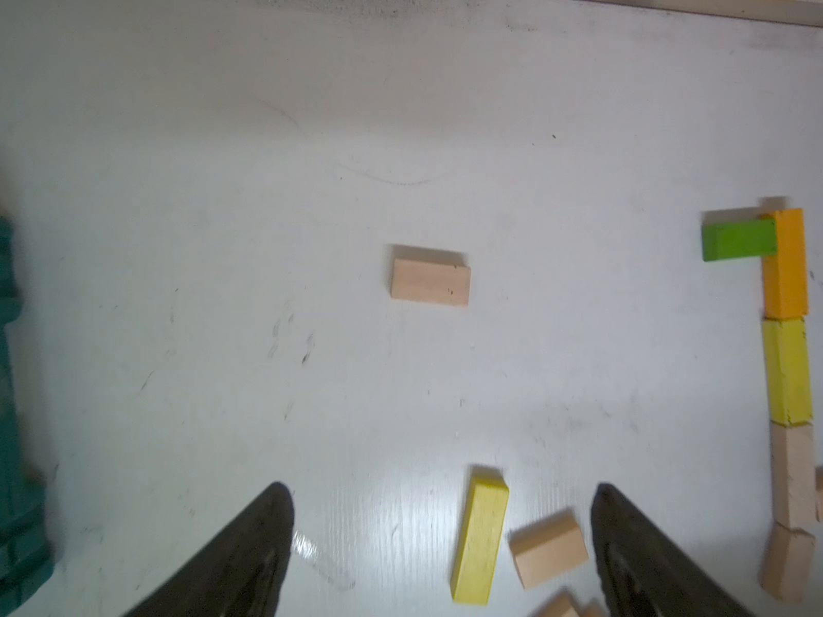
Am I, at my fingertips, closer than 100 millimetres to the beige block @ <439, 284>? no
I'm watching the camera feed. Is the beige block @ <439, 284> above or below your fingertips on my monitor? In the shot, the beige block @ <439, 284> is above the fingertips.
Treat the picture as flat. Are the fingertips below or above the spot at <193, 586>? In the picture, the fingertips are above the spot at <193, 586>.
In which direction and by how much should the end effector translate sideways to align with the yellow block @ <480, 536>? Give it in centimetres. 3.0 centimetres to the right, roughly.
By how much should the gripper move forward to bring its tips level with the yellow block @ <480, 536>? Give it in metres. 0.100 metres from the fingertips.
